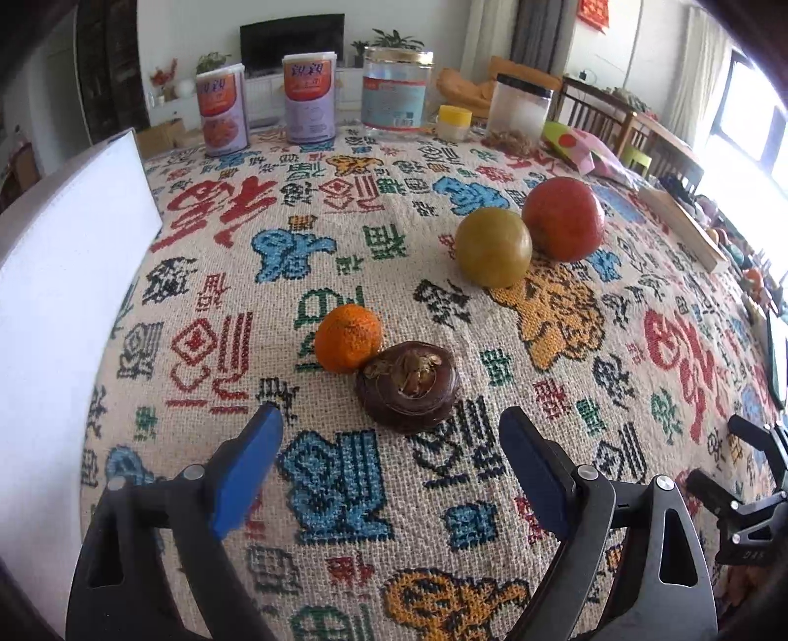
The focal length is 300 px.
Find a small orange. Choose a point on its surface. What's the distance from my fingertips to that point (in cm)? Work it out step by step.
Where the fingertips would meet: pixel (389, 405), depth ≈ 13.1 cm
Small orange: pixel (348, 337), depth ≈ 12.4 cm
Forward = object depth − fingertip depth = 12.4 − 13.1 = -0.7 cm
Right of the fingertips ≈ -1.7 cm
Down from the fingertips ≈ -3.0 cm
Straight-line distance = √(forward² + right² + down²) = √((-0.7)² + (-1.7)² + (-3.0)²) = 3.5 cm
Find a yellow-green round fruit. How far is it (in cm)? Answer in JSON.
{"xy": [493, 239], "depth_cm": 15.8}
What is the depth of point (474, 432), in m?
0.129
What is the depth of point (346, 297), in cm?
17.3
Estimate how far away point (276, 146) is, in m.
0.316
